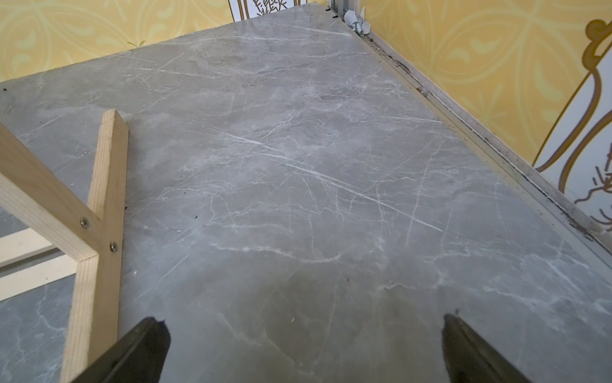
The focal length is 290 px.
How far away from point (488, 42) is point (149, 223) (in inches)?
13.06

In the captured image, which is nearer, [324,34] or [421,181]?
[421,181]

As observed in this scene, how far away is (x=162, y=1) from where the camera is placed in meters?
0.38

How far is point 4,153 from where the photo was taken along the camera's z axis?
0.13 m

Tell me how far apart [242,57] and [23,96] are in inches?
10.69

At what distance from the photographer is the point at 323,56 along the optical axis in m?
0.34

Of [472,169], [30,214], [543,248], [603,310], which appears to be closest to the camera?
[30,214]

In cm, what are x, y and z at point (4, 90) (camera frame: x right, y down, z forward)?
(-38.2, -12.0, 34.3)

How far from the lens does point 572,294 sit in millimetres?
171

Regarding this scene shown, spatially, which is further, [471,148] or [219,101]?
[219,101]

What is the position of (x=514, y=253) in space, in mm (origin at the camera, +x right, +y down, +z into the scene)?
(127, 34, 187)

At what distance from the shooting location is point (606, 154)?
21.7 cm

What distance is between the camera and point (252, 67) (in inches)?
13.10

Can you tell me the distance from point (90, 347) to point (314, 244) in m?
0.13

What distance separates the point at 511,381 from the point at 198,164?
22.9cm

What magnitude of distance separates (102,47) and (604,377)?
22.65 inches

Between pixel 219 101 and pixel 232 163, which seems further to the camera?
pixel 219 101

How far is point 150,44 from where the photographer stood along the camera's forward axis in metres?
0.41

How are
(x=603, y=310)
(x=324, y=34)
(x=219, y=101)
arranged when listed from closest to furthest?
(x=603, y=310) < (x=219, y=101) < (x=324, y=34)

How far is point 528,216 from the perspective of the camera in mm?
204

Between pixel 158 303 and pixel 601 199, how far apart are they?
0.31 m

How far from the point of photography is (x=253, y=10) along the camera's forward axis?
41.3cm

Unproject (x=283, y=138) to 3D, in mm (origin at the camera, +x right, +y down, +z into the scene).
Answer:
(-20, -45, 257)
